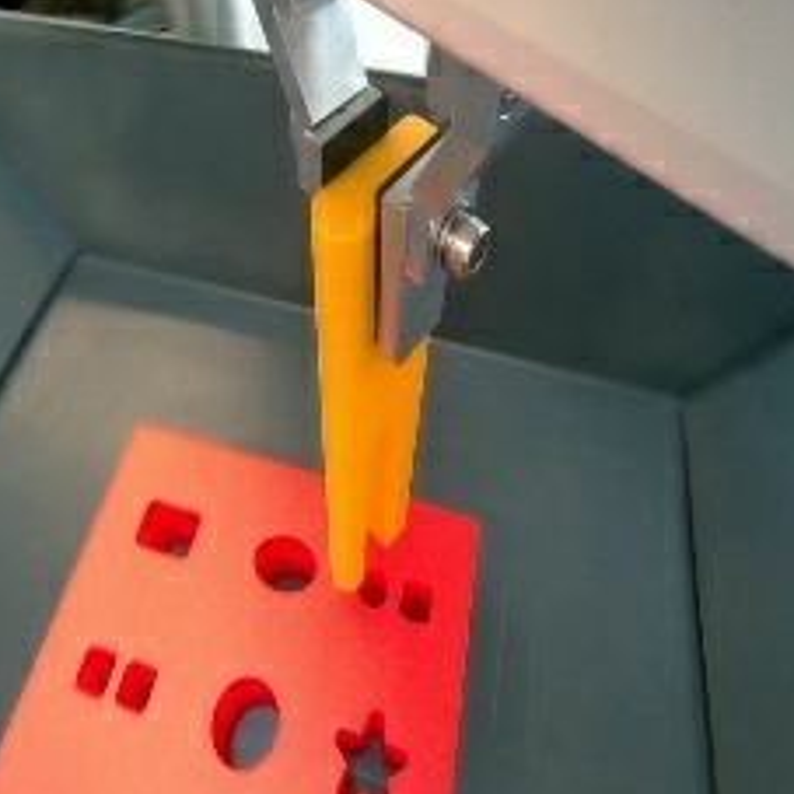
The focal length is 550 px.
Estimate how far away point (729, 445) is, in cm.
37.5
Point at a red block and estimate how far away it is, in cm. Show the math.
Position in the image: (201, 606)
Edge pixels: (47, 642), (461, 683)
Size in the image = √((461 − 47)² + (683 − 642)²) = 416 px
True size ≈ 23.0 cm
Distance = focal length × true size / size in the image = 550 × 23.0 / 416 = 30.4 cm
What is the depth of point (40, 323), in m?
0.47
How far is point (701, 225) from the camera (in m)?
0.36
